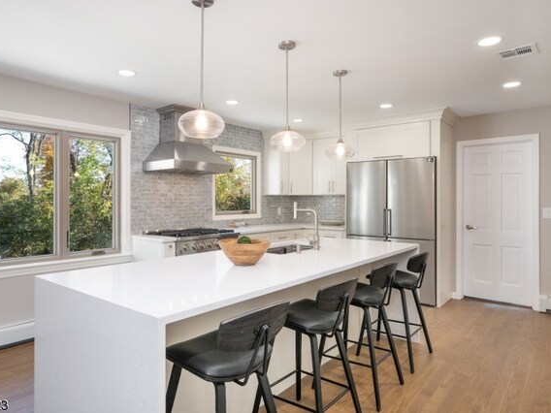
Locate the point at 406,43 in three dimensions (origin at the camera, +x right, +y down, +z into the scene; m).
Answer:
(0.91, -1.14, 2.67)

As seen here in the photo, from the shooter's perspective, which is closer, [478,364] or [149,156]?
[478,364]

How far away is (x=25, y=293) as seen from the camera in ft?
11.3

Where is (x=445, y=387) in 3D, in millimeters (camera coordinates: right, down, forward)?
(1180, 1255, 2669)

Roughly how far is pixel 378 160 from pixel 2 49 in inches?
162

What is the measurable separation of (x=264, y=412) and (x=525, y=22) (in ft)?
9.51

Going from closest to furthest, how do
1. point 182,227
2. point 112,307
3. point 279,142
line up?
point 112,307
point 279,142
point 182,227

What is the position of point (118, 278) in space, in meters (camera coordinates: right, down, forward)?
(-0.80, 0.37, 1.93)

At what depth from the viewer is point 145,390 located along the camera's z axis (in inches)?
54.9

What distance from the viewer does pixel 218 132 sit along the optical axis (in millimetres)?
2295

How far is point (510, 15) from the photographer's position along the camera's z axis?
2.30 metres

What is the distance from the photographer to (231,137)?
5405mm

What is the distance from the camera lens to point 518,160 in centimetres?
473

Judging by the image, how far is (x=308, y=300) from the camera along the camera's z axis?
96.0 inches

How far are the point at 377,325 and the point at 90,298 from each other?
266 centimetres

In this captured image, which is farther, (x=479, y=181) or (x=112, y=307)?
(x=479, y=181)

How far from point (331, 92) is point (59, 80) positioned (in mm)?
2564

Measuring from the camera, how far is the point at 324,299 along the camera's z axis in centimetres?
200

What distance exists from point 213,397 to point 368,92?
10.2ft

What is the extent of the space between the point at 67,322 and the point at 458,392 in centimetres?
247

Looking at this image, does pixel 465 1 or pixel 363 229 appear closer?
pixel 465 1

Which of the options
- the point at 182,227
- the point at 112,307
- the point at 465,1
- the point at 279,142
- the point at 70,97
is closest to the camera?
the point at 112,307

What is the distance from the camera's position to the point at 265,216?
6006 mm
